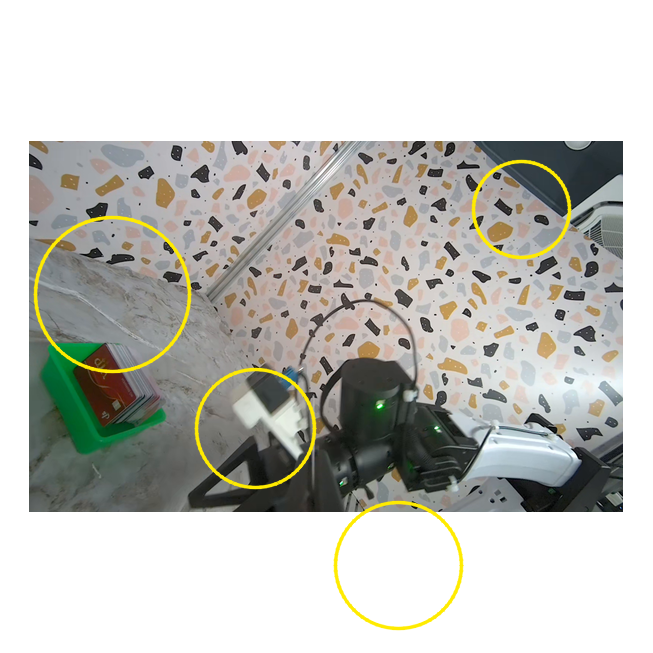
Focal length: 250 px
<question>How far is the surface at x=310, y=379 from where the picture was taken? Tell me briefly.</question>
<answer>It's 810 mm away.</answer>
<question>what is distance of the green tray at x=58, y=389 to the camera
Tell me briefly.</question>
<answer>About 271 mm from the camera.</answer>
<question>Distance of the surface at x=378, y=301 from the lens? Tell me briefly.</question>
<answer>Its depth is about 803 mm.</answer>
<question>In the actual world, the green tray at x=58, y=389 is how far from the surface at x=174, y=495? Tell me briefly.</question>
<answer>Roughly 185 mm in a straight line.</answer>
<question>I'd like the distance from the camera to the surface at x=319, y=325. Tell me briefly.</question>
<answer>820 mm.</answer>
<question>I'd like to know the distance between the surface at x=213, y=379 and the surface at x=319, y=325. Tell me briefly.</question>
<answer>Around 366 mm.</answer>
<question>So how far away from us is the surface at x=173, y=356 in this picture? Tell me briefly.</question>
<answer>Around 498 mm.</answer>
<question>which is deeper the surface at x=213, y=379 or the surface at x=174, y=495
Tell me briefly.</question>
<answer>It would be the surface at x=213, y=379.</answer>
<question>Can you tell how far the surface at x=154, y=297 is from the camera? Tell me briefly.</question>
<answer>About 574 mm from the camera.</answer>
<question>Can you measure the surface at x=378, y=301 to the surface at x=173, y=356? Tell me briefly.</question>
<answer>Straight line: 577 mm.</answer>
